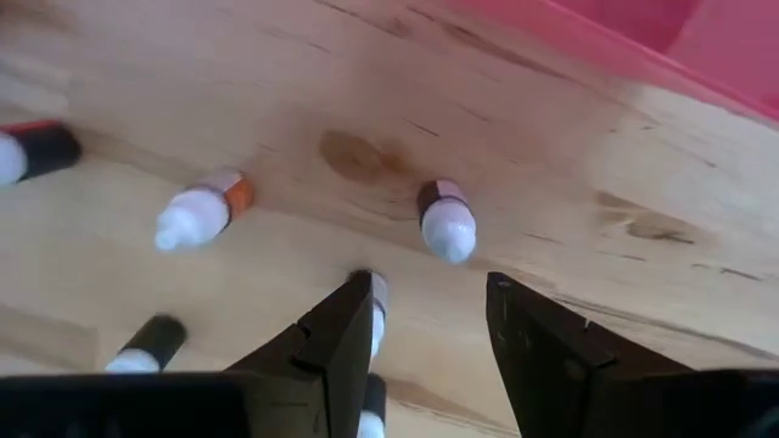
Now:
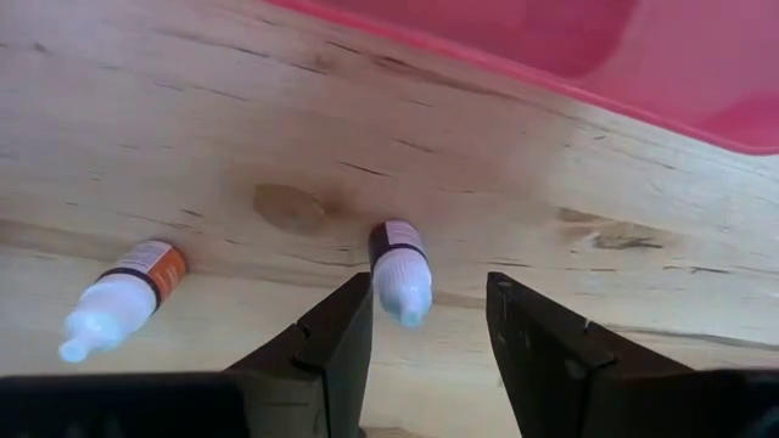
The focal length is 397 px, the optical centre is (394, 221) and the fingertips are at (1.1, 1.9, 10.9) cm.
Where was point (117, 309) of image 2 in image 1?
[200, 215]
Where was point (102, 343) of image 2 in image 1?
[188, 238]
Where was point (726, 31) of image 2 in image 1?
out of view
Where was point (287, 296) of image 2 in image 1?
[337, 238]
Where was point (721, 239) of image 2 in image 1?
[753, 243]
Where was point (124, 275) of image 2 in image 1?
[207, 190]
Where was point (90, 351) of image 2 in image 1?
[179, 241]
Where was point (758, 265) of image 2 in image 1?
out of view
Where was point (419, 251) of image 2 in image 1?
[466, 206]
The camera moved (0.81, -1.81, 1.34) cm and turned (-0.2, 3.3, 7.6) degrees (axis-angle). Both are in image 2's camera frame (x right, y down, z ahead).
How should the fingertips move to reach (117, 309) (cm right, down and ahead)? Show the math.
Same point in image 1: (200, 215)
Lens distortion: small
Without the rotation = (200, 215) rotated by (0.2, -3.3, -7.6) degrees = (172, 241)
Parallax in y = 241 - 309 = -68 px
Pixels from centre = 241 - 221 = 20 px
Depth = (focal length * move down - pixels from centre * move ahead) / parallax = (397 * (-1.81) - 20 * 1.34) / (-68) = (-718.57 - 26.8) / (-68) = -745.37 / (-68) = 11.0 cm
Right of the camera = (x - centre x) * depth / focal length = (117 - 394) * 11.0 / 397 = -7.7 cm
Down from the camera = (y - centre y) * depth / focal length = (309 - 221) * 11.0 / 397 = 2.4 cm
Offset = (right, down, depth) - fingertips = (-7.7, 2.4, 11.0) - (1.1, 1.9, 10.9) = (-8.8, 0.5, 0.1) cm
Between the fingers? no
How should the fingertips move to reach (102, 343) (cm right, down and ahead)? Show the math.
Same point in image 1: (188, 238)
Lens distortion: small
Without the rotation = (188, 238) rotated by (0.2, -3.3, -7.6) degrees = (162, 267)
Parallax in y = 267 - 343 = -76 px
Pixels from centre = 267 - 221 = 46 px
Depth = (focal length * move down - pixels from centre * move ahead) / parallax = (397 * (-1.81) - 46 * 1.34) / (-76) = (-718.57 - 61.64) / (-76) = -780.21 / (-76) = 10.3 cm
Right of the camera = (x - centre x) * depth / focal length = (102 - 394) * 10.3 / 397 = -7.6 cm
Down from the camera = (y - centre y) * depth / focal length = (343 - 221) * 10.3 / 397 = 3.2 cm
Offset = (right, down, depth) - fingertips = (-7.6, 3.2, 10.3) - (1.1, 1.9, 10.9) = (-8.7, 1.3, -0.6) cm
Between the fingers? no
